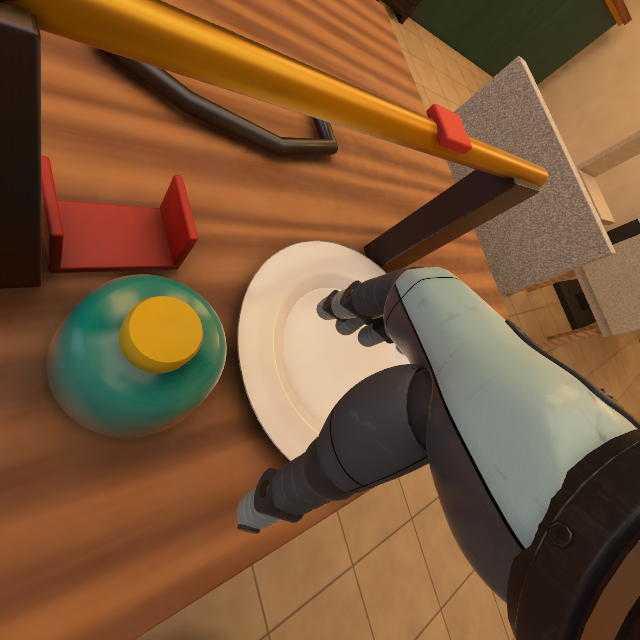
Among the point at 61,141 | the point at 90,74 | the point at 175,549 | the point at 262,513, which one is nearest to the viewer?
the point at 262,513

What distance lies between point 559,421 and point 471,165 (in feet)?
0.863

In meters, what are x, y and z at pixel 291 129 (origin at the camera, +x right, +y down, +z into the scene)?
(-0.037, -0.246, 0.459)

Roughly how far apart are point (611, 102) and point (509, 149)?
5.079 m

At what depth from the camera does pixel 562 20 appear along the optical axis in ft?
12.010

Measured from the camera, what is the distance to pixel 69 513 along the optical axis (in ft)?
0.711

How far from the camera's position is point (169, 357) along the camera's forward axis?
0.201 meters

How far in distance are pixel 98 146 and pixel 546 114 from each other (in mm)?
863

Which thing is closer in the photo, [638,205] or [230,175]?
[230,175]

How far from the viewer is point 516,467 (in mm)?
67

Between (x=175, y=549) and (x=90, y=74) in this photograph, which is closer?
(x=175, y=549)

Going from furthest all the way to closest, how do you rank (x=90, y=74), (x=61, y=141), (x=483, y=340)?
(x=90, y=74) → (x=61, y=141) → (x=483, y=340)

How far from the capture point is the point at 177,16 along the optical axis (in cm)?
12.4

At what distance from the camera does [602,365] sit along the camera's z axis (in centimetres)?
322.6

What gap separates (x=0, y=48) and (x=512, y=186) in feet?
1.148

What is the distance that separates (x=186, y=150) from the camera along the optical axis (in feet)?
1.156

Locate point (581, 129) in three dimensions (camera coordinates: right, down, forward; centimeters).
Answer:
(329.8, -240.2, 449.1)

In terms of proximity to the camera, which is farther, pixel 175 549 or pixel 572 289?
pixel 572 289

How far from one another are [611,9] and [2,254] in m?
5.657

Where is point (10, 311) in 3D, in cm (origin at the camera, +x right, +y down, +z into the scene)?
(-20.1, -0.6, 23.1)

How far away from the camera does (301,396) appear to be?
0.334 m

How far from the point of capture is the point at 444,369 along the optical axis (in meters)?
0.091

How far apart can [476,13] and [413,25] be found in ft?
2.244
